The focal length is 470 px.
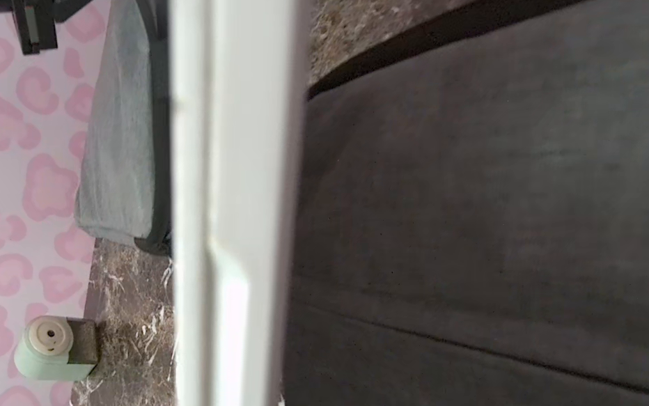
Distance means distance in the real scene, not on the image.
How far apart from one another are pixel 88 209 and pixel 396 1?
1.379 feet

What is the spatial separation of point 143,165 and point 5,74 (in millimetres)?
346

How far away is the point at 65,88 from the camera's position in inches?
25.36

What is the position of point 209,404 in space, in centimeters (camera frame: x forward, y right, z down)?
(4.2, -1.1, 1.8)

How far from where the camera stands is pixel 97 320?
0.536 metres

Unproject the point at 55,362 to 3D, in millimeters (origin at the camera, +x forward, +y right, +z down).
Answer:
(467, -307, 169)

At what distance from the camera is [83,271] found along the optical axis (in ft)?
2.140

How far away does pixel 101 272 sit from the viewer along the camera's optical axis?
0.554m

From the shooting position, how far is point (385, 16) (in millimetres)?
307

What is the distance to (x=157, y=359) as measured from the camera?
1.354 ft

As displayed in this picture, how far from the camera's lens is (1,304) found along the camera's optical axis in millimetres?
569

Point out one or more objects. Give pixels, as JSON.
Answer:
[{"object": "grey laptop bag", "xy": [599, 292]}]

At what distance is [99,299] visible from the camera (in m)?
0.544
